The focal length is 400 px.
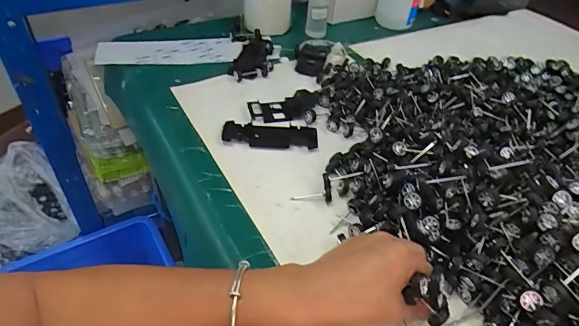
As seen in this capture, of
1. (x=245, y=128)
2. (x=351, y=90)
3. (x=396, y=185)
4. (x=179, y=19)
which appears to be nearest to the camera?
(x=396, y=185)

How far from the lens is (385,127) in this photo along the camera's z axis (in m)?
0.520

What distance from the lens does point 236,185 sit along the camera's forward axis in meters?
0.465

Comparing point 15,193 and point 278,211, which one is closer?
point 278,211

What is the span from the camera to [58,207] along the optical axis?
1.126m

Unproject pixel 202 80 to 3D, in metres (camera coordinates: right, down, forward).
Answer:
(-0.136, -0.130, 0.625)

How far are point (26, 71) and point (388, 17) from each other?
26.60 inches

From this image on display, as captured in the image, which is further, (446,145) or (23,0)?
(23,0)

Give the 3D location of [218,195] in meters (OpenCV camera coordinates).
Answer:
(-0.082, 0.038, 0.461)

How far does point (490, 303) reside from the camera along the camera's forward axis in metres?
0.360

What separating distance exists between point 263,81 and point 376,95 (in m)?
0.179

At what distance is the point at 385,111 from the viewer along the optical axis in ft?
1.795

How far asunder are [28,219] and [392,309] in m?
1.015

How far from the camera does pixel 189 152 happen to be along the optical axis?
0.499 meters

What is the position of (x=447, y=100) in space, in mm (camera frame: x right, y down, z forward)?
(226, -89, 571)

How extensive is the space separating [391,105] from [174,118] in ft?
0.999

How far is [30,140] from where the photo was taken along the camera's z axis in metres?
1.133

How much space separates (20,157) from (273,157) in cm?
98.2

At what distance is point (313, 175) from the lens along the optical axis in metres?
0.476

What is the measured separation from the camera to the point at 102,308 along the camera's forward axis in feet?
0.968

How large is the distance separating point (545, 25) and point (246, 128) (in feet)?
2.666

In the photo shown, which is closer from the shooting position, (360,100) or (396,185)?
(396,185)

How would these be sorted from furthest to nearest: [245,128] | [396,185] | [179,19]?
1. [179,19]
2. [245,128]
3. [396,185]
